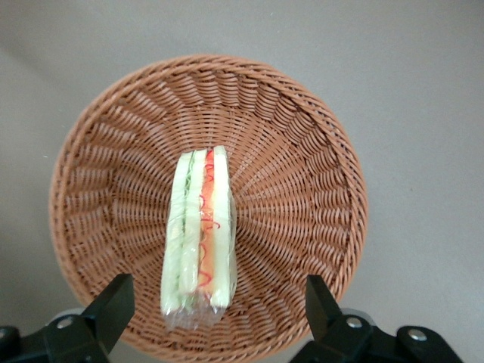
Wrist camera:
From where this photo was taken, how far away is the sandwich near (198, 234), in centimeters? 22.3 cm
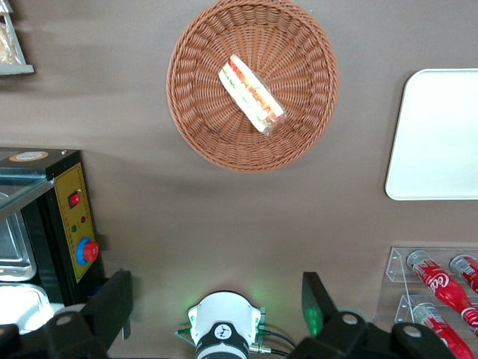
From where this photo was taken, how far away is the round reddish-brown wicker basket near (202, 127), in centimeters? 55.4 cm
